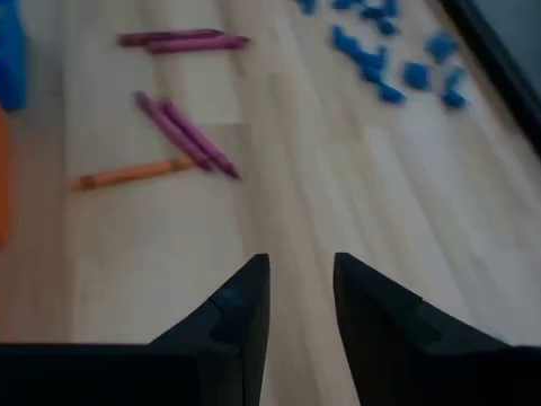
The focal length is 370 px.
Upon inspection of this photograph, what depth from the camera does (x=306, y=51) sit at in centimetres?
34.5

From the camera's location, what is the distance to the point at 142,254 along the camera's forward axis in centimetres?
23.7

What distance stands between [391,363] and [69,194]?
246 millimetres

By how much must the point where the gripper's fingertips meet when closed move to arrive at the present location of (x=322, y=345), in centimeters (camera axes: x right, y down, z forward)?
(2.4, 7.0, 11.8)

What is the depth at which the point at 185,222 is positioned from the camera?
251 millimetres

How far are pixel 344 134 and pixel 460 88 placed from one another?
0.456 ft

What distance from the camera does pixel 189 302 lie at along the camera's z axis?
0.748ft

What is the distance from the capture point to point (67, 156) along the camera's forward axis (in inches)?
10.29

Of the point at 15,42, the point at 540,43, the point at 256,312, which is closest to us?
the point at 256,312

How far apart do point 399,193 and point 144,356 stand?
27.9cm

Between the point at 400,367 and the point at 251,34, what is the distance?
0.34 meters

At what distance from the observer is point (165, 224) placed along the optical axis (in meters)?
0.25

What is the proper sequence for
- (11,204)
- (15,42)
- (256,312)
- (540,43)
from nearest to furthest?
1. (256,312)
2. (11,204)
3. (15,42)
4. (540,43)

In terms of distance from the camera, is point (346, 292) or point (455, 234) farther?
point (455, 234)

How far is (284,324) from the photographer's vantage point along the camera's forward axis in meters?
0.23

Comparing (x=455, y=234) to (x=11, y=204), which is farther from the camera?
(x=455, y=234)

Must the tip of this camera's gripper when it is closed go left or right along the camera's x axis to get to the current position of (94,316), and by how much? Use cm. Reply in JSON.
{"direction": "left", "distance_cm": 11.4}

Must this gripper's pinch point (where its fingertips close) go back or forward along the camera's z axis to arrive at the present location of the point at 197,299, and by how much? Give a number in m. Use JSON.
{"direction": "forward", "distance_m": 0.120}

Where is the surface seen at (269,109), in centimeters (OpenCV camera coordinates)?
(-0.1, -7.8, 30.7)

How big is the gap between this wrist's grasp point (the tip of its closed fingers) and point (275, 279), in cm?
13.7

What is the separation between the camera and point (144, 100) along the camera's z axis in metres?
0.29

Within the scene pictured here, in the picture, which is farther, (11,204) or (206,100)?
(206,100)

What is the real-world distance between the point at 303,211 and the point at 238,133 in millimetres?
82

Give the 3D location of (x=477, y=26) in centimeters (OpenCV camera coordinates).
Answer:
(21.0, -17.9, 37.2)

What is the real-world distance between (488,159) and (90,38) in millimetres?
361

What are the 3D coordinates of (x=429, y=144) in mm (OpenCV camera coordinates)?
(137, -50, 315)

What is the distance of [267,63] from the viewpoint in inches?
13.02
